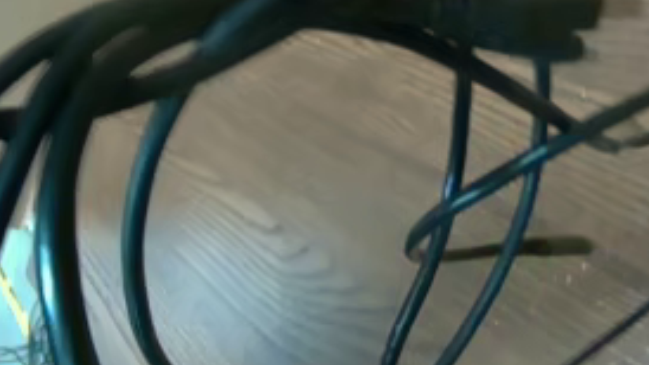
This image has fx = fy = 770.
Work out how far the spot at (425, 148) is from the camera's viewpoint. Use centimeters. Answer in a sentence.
From the lens, the spot at (425, 148) is about 48.5 cm away.
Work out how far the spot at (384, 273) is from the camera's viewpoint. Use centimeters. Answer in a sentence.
From the lens, the spot at (384, 273) is about 49.8 cm away.
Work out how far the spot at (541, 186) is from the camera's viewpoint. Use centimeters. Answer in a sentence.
From the lens, the spot at (541, 186) is about 41.7 cm away.
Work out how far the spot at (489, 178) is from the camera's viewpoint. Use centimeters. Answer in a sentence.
From the lens, the spot at (489, 178) is about 42.3 cm away.
